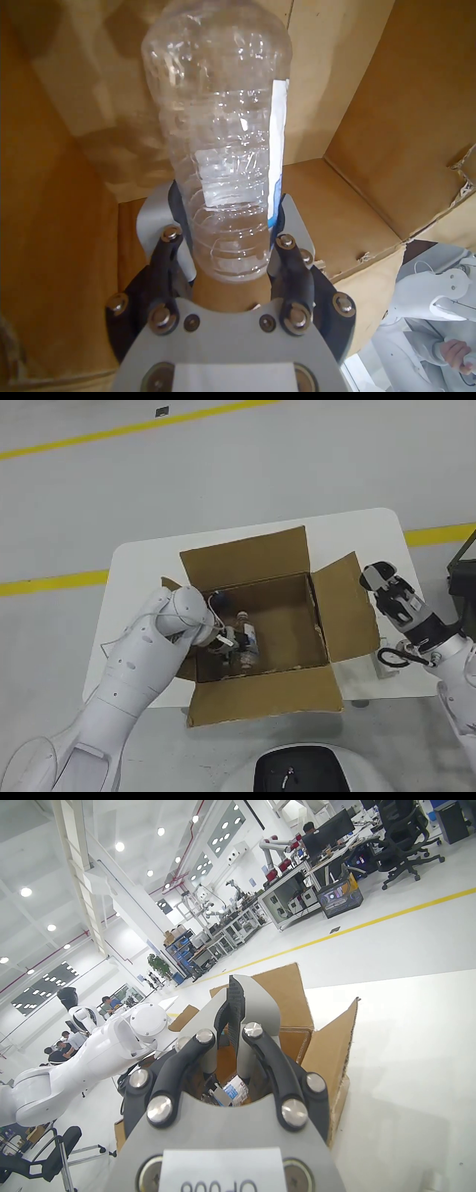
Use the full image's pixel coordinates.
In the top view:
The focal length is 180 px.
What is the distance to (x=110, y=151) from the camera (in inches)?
6.11

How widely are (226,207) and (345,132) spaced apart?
0.225 meters

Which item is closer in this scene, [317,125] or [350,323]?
[350,323]

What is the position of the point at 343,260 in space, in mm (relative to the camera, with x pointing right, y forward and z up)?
(111, 173, -61)

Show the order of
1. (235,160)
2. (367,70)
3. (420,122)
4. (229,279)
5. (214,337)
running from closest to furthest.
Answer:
(214,337) → (235,160) → (229,279) → (420,122) → (367,70)

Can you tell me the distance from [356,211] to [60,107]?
300mm

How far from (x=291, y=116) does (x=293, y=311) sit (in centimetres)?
20.0

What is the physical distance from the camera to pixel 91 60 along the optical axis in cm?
10.6

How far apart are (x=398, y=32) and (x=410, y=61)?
0.103 feet

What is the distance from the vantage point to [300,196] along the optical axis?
0.221 m

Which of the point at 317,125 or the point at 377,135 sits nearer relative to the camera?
the point at 377,135

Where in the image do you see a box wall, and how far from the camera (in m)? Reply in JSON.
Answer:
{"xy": [371, 111], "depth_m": 0.193}

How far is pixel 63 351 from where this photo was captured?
0.074 metres

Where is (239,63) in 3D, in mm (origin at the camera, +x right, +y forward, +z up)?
(3, 67, 52)

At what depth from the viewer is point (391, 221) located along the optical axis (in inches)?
7.83

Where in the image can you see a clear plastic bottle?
(219, 149)

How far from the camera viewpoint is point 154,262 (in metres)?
0.075

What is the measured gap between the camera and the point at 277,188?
10.1 centimetres

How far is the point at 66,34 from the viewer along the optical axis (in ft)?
0.302
